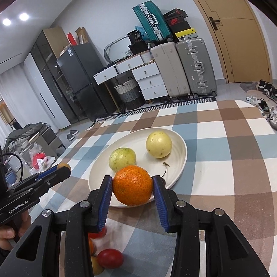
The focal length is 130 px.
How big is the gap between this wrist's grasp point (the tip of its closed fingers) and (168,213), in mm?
62

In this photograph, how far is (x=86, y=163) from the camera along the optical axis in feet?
1.23

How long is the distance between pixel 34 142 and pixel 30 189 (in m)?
1.46

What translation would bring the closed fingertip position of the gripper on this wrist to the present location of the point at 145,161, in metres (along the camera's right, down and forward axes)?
(0.020, 0.005, 0.152)

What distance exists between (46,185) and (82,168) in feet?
0.67

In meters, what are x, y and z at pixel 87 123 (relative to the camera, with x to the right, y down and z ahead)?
(-1.128, -0.357, 2.755)

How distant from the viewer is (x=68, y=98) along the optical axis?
263.3 cm

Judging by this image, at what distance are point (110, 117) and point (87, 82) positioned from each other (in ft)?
2.59

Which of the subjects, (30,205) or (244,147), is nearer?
(30,205)

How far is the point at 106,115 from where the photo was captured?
2478 mm

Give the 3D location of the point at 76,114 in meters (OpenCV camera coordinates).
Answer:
(-1.501, -0.600, 2.898)

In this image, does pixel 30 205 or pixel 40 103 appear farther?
pixel 40 103

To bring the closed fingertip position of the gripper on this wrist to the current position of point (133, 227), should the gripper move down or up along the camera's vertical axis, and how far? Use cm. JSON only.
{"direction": "down", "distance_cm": 9.0}

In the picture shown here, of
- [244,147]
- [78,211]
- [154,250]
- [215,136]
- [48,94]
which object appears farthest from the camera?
[48,94]

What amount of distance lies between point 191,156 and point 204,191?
8.2cm

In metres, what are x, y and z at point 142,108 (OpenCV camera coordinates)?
(0.070, -0.498, 2.094)

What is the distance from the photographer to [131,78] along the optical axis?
84.11 inches

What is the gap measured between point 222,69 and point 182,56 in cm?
88.8

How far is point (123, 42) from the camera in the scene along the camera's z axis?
6.277ft

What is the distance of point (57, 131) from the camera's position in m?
3.46

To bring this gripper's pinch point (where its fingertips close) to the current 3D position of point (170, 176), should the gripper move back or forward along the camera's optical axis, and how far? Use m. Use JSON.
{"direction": "forward", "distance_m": 0.092}

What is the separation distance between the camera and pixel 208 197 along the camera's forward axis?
0.529 ft

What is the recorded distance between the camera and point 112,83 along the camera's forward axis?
7.358 ft

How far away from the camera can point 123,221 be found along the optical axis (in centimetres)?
18.1

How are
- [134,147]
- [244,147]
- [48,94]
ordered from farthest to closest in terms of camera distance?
1. [48,94]
2. [134,147]
3. [244,147]

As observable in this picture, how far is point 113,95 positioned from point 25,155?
1.89 meters

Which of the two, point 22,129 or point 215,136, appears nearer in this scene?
point 215,136
